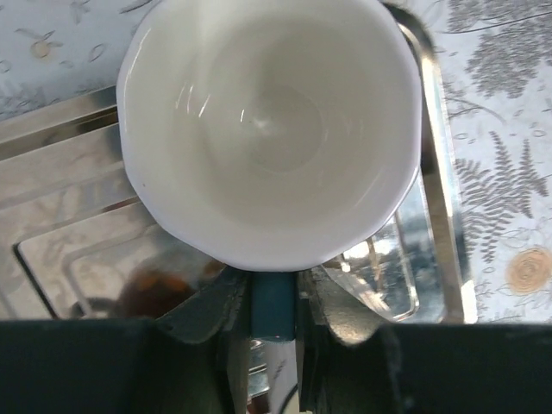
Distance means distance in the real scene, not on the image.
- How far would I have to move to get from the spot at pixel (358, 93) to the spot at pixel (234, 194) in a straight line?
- 2.0 in
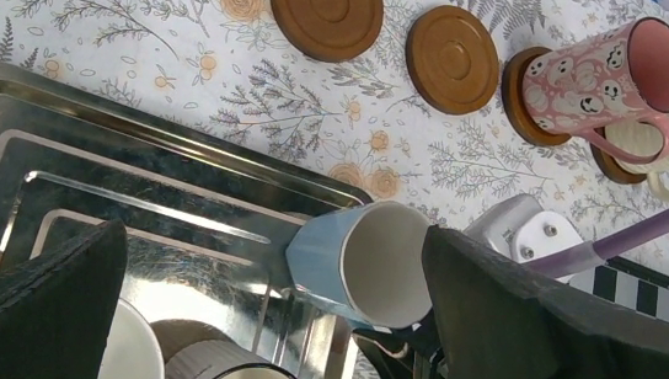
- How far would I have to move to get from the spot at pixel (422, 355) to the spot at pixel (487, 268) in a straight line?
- 7.6 in
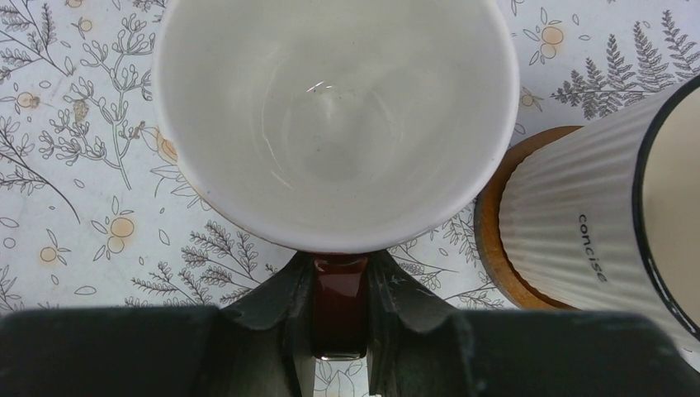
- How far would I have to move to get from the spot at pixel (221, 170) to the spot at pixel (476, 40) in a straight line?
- 3.4 in
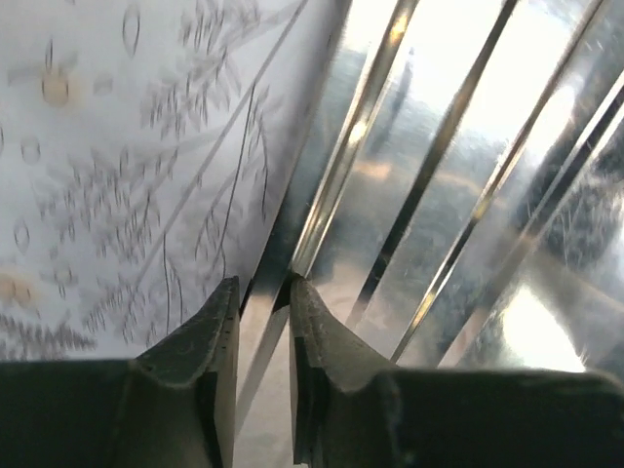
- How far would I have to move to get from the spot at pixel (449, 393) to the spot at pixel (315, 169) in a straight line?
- 4.2 in
